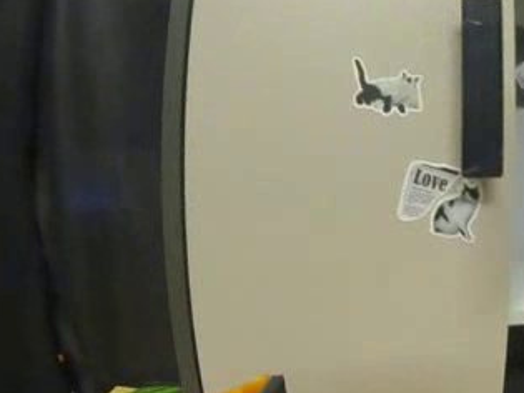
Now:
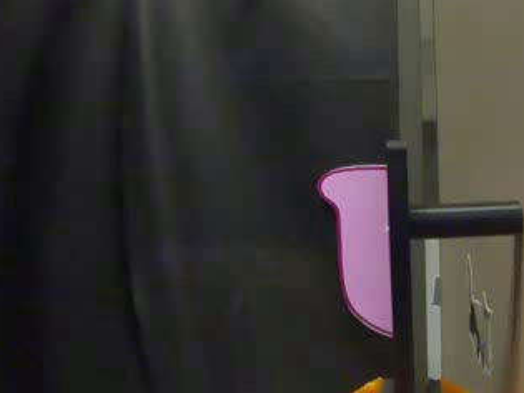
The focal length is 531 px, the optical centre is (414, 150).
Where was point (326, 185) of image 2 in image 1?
hidden
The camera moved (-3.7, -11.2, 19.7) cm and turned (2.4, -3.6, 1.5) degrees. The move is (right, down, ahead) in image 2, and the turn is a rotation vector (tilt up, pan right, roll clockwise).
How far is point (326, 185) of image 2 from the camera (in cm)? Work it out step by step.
Match in image 1: hidden, so can't triangulate
Estimated depth ≈ 32.5 cm
